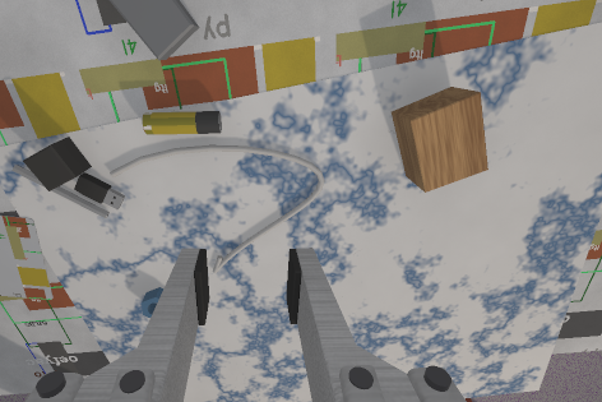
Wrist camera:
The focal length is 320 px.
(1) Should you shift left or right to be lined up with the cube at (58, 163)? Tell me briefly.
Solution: Confirmed: left.
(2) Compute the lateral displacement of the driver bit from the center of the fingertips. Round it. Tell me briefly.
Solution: 14 cm to the left.
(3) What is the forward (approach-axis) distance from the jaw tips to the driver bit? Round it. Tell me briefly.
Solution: 13 cm forward.
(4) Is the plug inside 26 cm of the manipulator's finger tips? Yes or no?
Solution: yes
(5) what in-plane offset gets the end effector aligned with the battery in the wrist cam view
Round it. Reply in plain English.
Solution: 4 cm to the left and 3 cm up in the end effector's frame.
